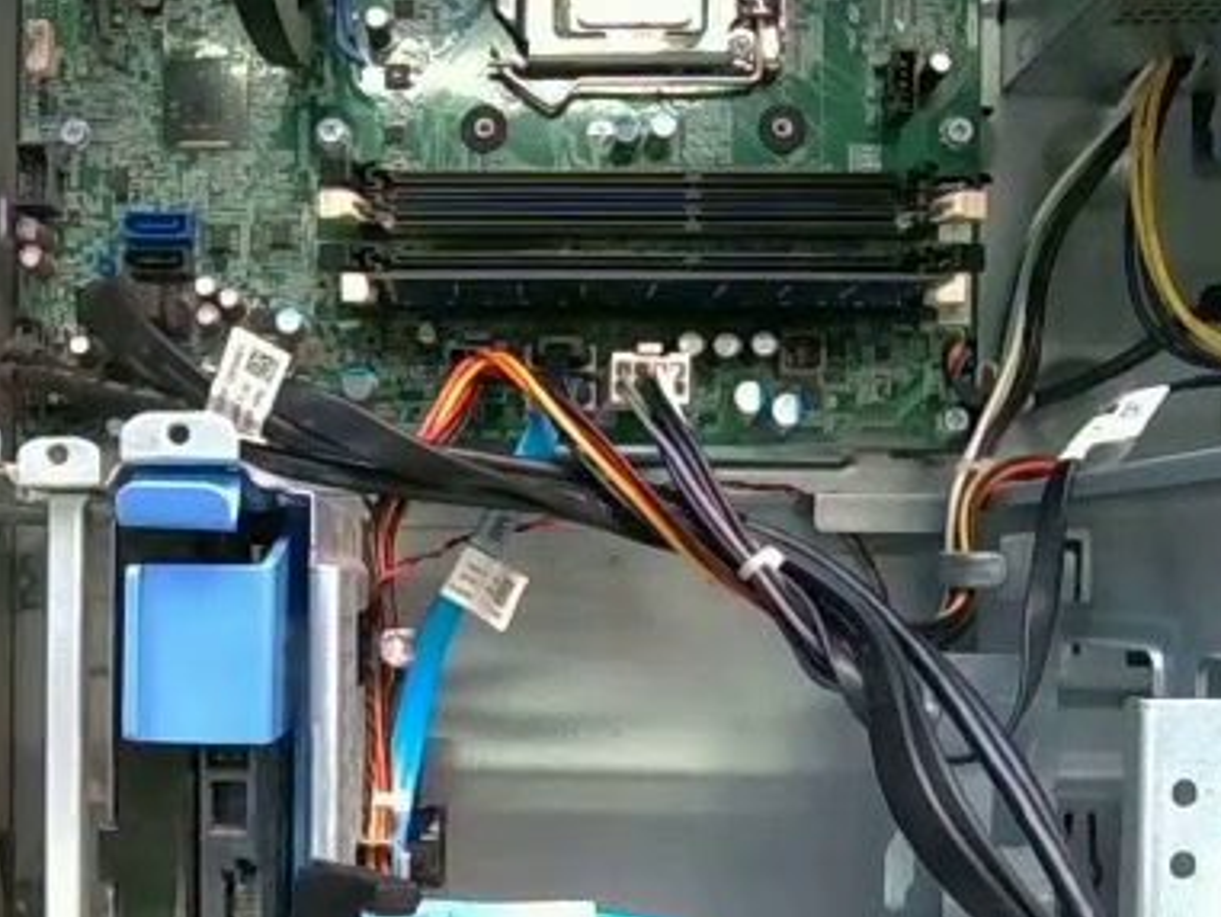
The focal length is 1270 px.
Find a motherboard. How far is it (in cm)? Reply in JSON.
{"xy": [594, 94], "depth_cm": 31.8}
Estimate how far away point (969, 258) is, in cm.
29.8
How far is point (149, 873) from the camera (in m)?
0.189
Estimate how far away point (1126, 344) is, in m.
0.322
